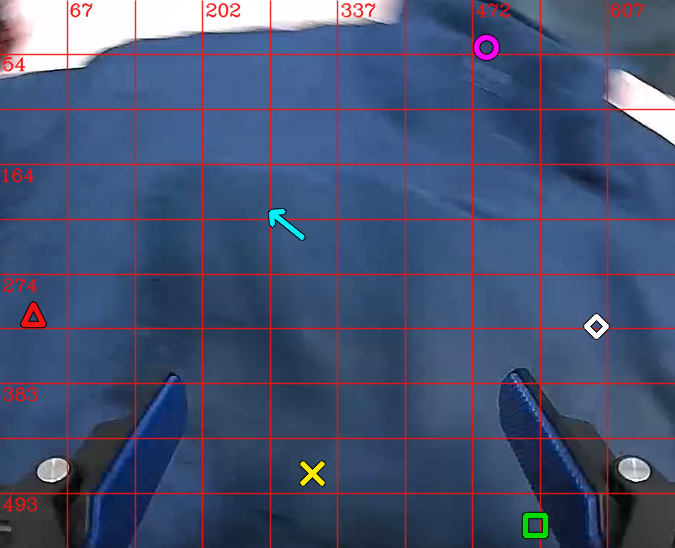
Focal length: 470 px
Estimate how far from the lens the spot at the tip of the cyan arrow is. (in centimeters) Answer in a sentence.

Measured from the camera, the spot at the tip of the cyan arrow is 23.7 centimetres away.

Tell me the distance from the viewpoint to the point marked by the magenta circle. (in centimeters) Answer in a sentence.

Measured from the camera, the point marked by the magenta circle is 25.9 centimetres away.

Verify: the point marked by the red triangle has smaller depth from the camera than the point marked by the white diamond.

No.

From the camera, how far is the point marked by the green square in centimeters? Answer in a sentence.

In camera coordinates, the point marked by the green square has a depth of 17.0 centimetres.

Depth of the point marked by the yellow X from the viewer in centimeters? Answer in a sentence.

Seen from the camera, the point marked by the yellow X lies at a depth of 19.1 centimetres.

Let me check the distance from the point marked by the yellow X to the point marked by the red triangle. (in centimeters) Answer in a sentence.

The distance of the point marked by the yellow X from the point marked by the red triangle is about 17.4 centimetres.

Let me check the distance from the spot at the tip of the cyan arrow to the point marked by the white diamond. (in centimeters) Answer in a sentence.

Measured in 3D, the distance from the spot at the tip of the cyan arrow to the point marked by the white diamond is 17.0 centimetres.

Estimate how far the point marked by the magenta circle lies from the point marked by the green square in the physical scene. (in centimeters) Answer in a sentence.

The estimated distance from the point marked by the magenta circle to the point marked by the green square is 27.1 centimetres.

